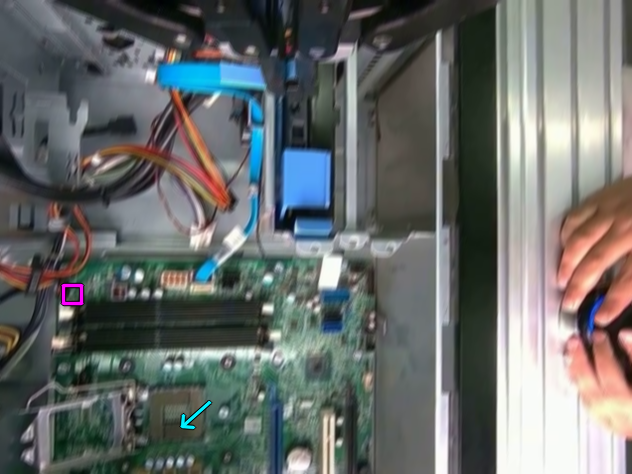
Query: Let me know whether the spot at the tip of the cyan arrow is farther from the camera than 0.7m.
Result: No.
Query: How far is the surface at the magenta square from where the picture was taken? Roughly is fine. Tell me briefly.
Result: Estimated at 0.29m.
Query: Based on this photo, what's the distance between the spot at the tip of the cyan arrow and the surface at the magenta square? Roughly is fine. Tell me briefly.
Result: Just about 0.13m.
